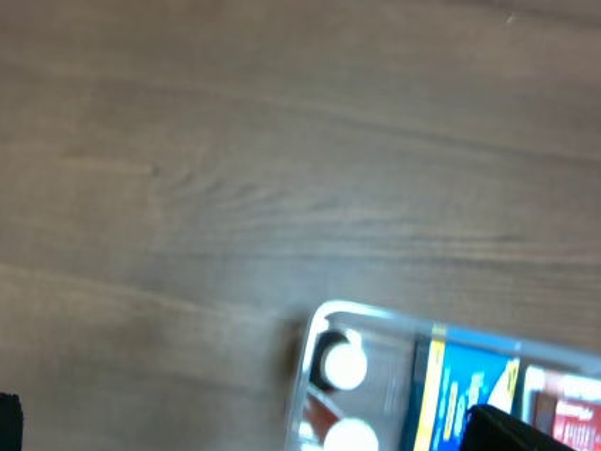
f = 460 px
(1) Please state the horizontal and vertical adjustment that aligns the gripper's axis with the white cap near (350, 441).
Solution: Right: 6.9 centimeters and down: 15.9 centimeters.
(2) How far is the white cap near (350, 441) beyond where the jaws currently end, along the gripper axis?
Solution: 13.8 centimeters.
